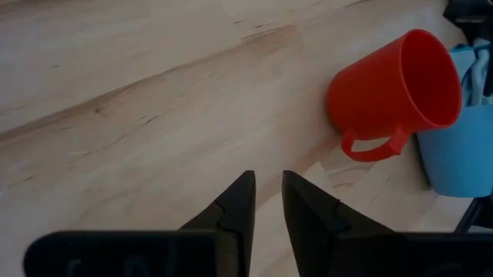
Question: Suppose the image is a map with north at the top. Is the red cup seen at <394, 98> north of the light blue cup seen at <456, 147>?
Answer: Yes

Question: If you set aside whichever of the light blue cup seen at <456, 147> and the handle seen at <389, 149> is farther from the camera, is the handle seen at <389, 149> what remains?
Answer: Yes

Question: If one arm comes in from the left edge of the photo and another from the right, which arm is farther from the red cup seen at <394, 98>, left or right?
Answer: Left

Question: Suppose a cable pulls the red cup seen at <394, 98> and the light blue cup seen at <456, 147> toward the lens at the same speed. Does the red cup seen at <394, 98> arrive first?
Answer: Yes

